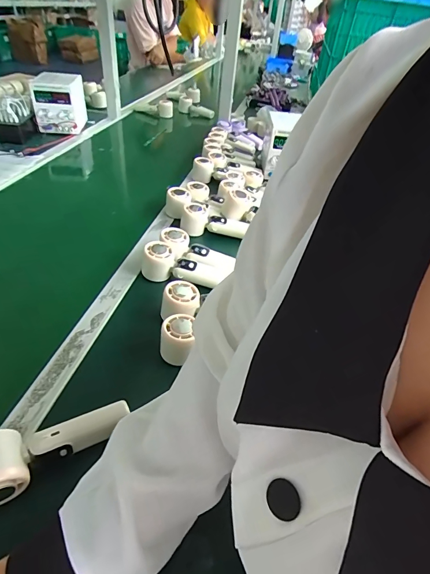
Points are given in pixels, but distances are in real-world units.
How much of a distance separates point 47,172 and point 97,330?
2.321 ft

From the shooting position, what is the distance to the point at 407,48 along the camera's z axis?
16.7 cm

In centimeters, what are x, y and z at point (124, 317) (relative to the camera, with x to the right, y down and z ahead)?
(-14.8, 5.0, 56.1)

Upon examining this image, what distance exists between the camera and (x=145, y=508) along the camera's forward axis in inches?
9.96

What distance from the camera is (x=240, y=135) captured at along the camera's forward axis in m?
1.229

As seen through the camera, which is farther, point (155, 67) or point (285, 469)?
point (155, 67)

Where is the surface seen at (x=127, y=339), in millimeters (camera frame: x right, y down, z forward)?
(-136, 81, 534)

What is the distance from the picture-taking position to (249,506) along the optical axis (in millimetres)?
190

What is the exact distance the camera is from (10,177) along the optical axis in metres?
0.893

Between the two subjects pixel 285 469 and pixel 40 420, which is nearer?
pixel 285 469

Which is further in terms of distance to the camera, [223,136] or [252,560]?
[223,136]

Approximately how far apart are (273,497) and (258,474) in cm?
1.3

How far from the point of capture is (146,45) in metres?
2.137

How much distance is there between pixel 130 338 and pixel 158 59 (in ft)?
7.931

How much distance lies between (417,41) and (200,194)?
67.5 cm

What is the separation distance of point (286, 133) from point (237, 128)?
34.0 cm

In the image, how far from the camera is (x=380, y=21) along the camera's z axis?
41.05 inches

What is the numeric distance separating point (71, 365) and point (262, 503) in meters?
0.377

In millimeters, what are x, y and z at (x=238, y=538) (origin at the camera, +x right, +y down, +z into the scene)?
(13, 142, 193)

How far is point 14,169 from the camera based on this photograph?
0.923 meters

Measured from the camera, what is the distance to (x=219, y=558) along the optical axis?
0.334 meters

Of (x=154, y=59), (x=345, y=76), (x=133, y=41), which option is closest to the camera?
(x=345, y=76)

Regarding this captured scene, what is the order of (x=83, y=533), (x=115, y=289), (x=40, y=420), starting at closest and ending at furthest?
(x=83, y=533), (x=40, y=420), (x=115, y=289)
